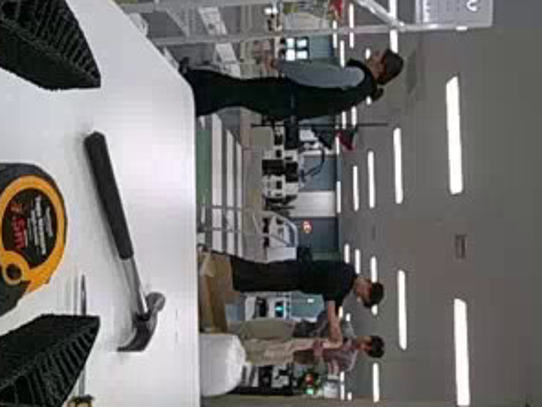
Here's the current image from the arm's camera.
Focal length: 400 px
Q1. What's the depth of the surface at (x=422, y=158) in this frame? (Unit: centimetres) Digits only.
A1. 570.6

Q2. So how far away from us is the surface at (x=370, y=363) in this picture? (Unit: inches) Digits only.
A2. 371.8

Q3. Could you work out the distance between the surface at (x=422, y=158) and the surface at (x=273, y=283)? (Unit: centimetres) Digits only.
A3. 324.4

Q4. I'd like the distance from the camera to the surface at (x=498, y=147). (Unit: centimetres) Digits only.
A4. 362.1

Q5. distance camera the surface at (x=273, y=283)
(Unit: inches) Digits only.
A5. 143.0

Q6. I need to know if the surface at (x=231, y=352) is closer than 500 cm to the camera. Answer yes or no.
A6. Yes.

